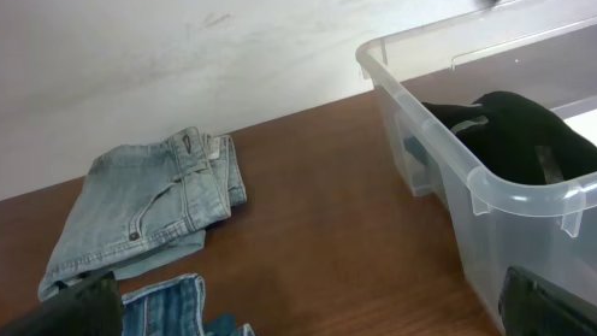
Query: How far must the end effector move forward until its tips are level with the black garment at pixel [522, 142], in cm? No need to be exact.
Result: approximately 21 centimetres
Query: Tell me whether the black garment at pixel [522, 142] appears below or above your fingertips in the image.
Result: above
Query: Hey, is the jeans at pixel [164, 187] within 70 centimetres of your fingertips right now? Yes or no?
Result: yes
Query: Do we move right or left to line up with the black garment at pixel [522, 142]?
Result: right
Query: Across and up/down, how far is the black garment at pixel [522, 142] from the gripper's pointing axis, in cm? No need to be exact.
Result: right: 16 centimetres, then down: 6 centimetres
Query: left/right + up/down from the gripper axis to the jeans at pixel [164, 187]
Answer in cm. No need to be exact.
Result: left: 18 centimetres, then down: 18 centimetres
